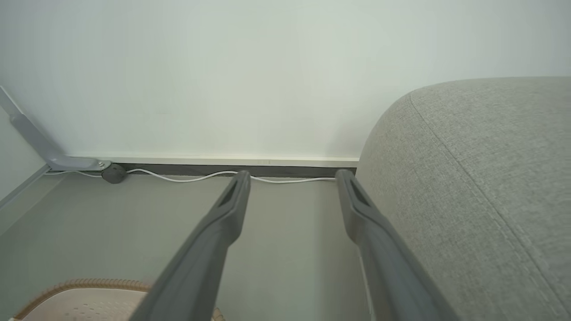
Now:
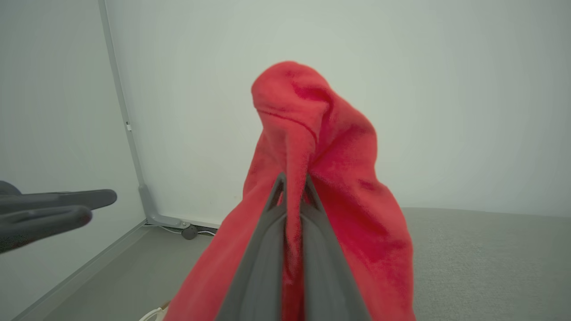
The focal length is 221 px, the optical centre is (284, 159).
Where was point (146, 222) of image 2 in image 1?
[49, 168]
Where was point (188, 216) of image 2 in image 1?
[108, 152]
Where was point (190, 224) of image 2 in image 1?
[111, 162]
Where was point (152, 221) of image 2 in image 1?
[57, 166]
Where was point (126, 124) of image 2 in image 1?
out of view
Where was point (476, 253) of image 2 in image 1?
out of view
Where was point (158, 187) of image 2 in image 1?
[43, 115]
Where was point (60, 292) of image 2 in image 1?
out of view
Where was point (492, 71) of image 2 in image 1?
out of view
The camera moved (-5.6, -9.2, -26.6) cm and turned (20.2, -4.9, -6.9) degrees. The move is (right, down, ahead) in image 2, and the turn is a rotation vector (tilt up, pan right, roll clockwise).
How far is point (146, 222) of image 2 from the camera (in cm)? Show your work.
Match in image 1: (49, 168)
Lens distortion: too large to triangulate
Depth ≈ 86.4 cm
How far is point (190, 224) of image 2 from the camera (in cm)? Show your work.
Match in image 1: (111, 162)
Lens distortion: small
Without the rotation = (111, 162) rotated by (-20.2, 4.9, 6.9) degrees = (128, 220)
Shift in x = 128 - 190 = -62 px
Pixels from centre = 128 - 284 = -156 px
Depth = (focal length * move right - pixels from centre * move ahead) / shift = (221 * (-5.6) - (-156) * (-26.6)) / (-62) = (-1237.6 - 4149.6) / (-62) = -5387.2 / (-62) = 86.9 cm
